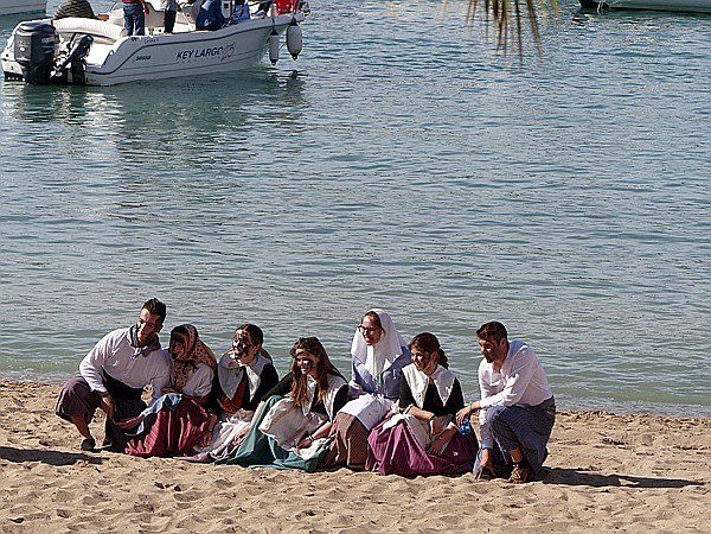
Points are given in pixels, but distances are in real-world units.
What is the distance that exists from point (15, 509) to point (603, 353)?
957 cm

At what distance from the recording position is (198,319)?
2326 centimetres

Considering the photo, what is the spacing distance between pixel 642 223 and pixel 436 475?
55.8ft

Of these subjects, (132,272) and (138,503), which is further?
(132,272)

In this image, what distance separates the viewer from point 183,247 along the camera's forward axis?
94.8ft

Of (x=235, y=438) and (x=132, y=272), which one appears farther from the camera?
(x=132, y=272)

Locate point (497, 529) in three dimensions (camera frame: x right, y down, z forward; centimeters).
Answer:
(70, 130, 1276)

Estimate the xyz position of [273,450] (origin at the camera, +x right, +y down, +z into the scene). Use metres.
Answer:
(-0.48, 1.07, 15.00)

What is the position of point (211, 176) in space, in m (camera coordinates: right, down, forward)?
(-2.09, -1.31, 37.32)

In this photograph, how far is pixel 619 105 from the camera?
47.6m

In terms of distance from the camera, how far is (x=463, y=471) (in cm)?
1461

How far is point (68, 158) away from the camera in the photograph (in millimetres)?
39182

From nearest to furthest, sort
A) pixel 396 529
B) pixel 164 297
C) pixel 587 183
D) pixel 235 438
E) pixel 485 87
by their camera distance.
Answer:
pixel 396 529 < pixel 235 438 < pixel 164 297 < pixel 587 183 < pixel 485 87

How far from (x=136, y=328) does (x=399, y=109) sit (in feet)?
103

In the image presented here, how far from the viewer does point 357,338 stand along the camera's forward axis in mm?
15358

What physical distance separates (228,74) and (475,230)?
23.2m

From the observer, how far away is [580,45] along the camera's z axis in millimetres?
61799

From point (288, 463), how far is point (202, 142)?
2722 centimetres

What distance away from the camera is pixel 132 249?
93.9 ft

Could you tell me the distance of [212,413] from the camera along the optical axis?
15557mm

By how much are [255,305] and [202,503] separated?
1077cm

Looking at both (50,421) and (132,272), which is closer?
(50,421)

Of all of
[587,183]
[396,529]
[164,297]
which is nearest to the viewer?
[396,529]
